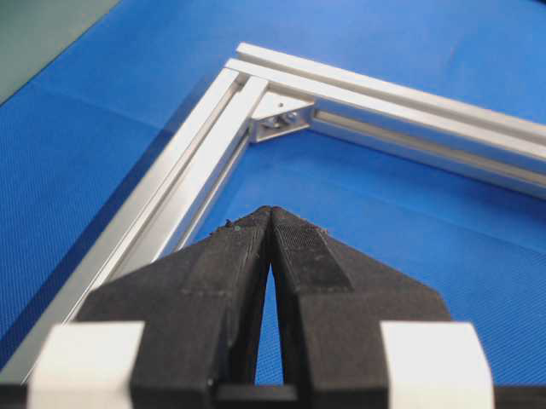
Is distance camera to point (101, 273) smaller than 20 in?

Yes.

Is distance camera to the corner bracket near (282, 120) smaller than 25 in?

Yes.

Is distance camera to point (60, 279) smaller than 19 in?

Yes.

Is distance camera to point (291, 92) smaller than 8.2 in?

No.

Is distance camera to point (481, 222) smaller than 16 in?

Yes.

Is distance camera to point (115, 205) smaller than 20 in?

Yes.

